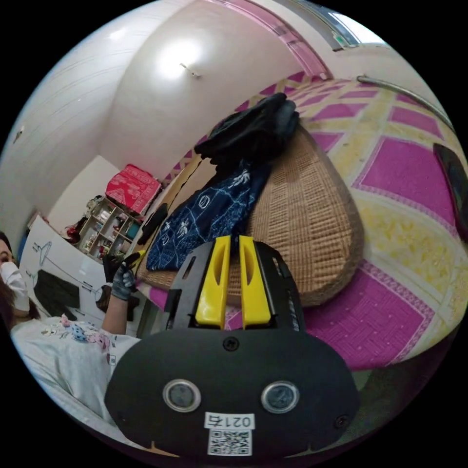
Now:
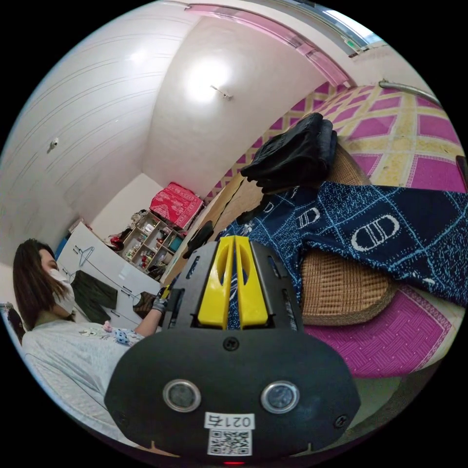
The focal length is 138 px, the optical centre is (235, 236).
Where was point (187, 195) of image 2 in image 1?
[144, 178]
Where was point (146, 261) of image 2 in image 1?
[103, 251]
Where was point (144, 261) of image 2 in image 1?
[101, 251]
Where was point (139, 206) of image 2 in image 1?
[94, 192]
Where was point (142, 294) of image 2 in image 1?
[103, 288]
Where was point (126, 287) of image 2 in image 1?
[87, 283]
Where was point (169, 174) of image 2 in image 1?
[126, 156]
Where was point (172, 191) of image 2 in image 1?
[129, 174]
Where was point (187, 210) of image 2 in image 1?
[144, 194]
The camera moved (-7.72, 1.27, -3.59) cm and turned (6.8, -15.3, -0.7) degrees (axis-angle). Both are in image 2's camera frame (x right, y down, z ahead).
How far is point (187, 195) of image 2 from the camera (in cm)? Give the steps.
Same point in image 1: (144, 178)
Lens distortion: too large to triangulate
Depth: about 297.1 cm
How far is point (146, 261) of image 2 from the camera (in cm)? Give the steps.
Same point in image 1: (103, 251)
Lens distortion: too large to triangulate
Depth: about 247.6 cm
